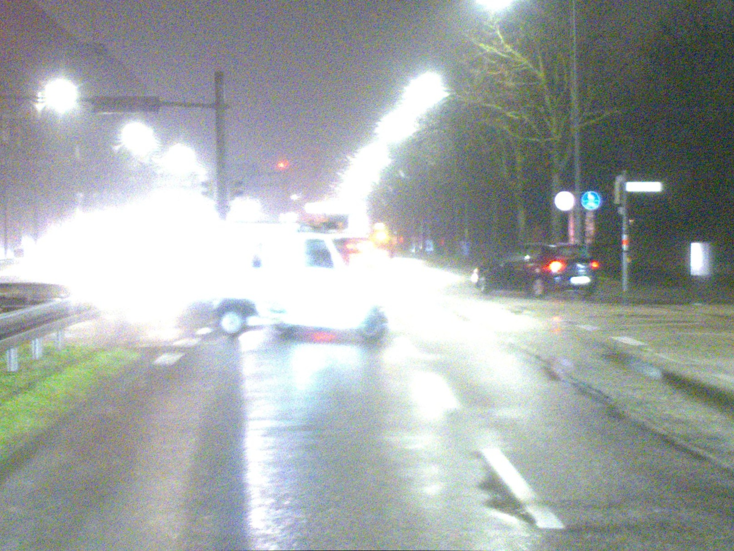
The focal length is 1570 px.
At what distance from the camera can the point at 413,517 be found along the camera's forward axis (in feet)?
29.4

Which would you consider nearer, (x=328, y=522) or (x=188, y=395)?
(x=328, y=522)

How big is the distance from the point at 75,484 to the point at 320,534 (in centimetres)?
229

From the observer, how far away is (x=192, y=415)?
44.7 ft

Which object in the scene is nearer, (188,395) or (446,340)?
(188,395)

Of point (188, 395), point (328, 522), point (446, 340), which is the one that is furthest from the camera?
point (446, 340)

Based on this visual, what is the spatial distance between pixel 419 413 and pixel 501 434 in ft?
4.14

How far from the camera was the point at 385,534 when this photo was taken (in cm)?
845

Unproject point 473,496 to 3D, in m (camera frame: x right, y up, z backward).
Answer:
(0.64, -1.33, -9.54)

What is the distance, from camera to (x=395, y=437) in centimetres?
1244

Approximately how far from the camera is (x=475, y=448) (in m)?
11.9

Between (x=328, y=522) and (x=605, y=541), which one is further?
(x=328, y=522)

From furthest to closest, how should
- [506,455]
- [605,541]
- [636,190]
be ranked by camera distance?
[636,190] > [506,455] > [605,541]

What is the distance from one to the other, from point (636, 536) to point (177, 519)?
253cm

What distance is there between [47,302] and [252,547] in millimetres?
8632

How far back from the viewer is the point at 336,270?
22866 mm

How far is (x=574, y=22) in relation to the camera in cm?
5647

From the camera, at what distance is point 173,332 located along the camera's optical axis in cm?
2475

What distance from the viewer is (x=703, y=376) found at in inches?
690

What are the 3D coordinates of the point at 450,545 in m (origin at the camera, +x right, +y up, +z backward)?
(0.43, -1.38, -8.09)

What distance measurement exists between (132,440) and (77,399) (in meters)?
1.41

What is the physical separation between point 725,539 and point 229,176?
124ft

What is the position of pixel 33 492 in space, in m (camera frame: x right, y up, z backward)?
(-2.06, -1.33, -9.67)
